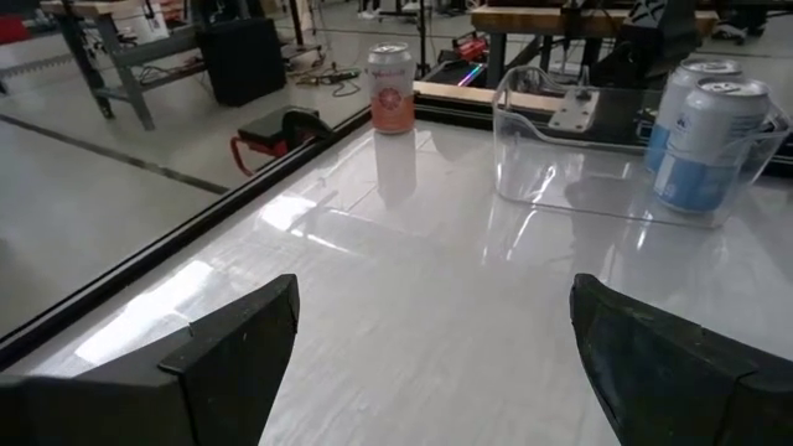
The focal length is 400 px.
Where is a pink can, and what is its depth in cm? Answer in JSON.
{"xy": [390, 86], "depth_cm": 58.7}
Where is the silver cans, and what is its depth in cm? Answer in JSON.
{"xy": [706, 124], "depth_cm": 36.7}
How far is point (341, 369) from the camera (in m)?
0.301
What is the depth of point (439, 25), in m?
4.061
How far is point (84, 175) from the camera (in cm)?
259.5
